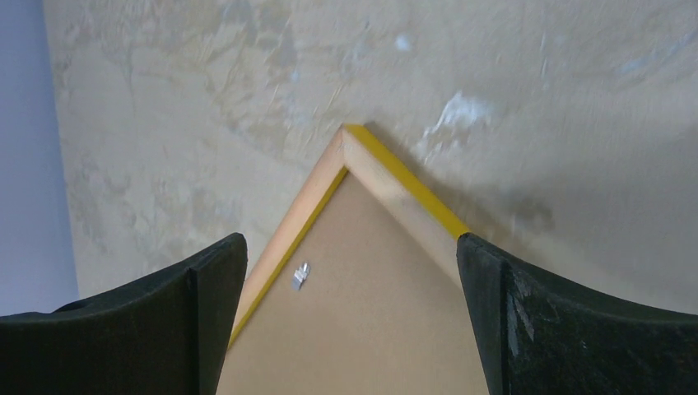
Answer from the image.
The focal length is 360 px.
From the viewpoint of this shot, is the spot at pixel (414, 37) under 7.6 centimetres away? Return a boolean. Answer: False
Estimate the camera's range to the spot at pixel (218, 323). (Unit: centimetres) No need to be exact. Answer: In camera coordinates, the spot at pixel (218, 323) has a depth of 12 centimetres.
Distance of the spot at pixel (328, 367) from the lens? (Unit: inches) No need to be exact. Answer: The range from the camera to the spot at pixel (328, 367) is 10 inches.
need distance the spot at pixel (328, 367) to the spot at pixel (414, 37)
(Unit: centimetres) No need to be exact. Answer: Going straight from the spot at pixel (328, 367) to the spot at pixel (414, 37) covers 21 centimetres.
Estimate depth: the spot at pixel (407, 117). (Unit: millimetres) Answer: From the lens, the spot at pixel (407, 117) is about 184 millimetres away.
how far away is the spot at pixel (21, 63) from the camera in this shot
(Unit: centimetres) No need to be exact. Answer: The camera sees the spot at pixel (21, 63) at a depth of 46 centimetres.
